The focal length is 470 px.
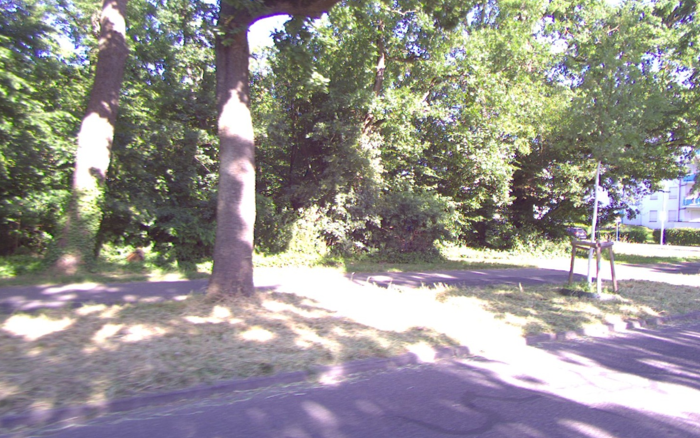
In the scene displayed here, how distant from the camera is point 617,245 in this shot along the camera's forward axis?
27.1 m

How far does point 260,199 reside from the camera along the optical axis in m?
17.5

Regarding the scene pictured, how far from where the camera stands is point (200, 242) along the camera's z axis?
1423 centimetres

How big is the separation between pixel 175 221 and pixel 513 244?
14091 millimetres

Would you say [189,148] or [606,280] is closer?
[606,280]

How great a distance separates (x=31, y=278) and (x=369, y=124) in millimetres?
12674

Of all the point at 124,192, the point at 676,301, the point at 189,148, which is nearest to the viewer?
the point at 676,301

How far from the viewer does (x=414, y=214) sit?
16529 millimetres

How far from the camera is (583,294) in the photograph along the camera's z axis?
863 centimetres

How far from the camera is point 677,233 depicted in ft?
147

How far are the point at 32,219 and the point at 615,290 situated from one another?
14.9m

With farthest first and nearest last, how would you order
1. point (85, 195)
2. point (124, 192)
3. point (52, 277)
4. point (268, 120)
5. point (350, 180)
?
point (350, 180) → point (268, 120) → point (124, 192) → point (85, 195) → point (52, 277)

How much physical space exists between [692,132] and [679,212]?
40.9 m

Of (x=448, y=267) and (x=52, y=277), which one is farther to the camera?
(x=448, y=267)

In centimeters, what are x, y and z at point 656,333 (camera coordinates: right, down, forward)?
(444, 160, 687)

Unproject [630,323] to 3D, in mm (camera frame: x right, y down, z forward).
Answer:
(4497, 1604, 7584)

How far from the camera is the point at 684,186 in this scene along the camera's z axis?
57.7 meters

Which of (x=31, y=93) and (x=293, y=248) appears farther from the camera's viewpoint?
(x=293, y=248)

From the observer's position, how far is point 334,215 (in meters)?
15.7

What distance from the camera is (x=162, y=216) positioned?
13101 millimetres

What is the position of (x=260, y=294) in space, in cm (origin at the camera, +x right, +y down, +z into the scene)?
(-141, 114, 733)

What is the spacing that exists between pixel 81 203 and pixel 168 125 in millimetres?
4398

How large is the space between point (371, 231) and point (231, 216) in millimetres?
9852
